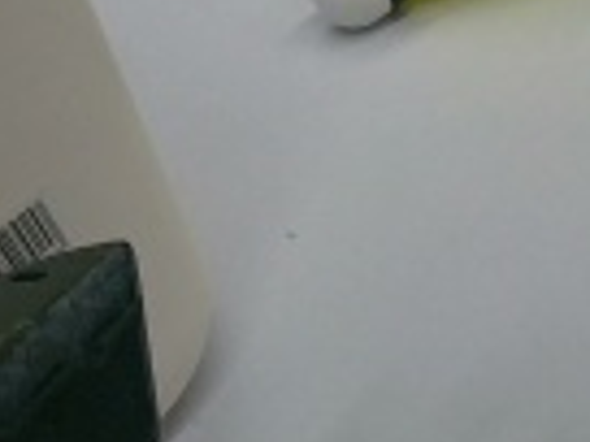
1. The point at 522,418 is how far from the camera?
Approx. 16.9 cm.
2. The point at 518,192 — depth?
Approx. 21.8 cm.
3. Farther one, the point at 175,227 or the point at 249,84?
The point at 249,84.
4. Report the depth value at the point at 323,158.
Approx. 25.1 cm.
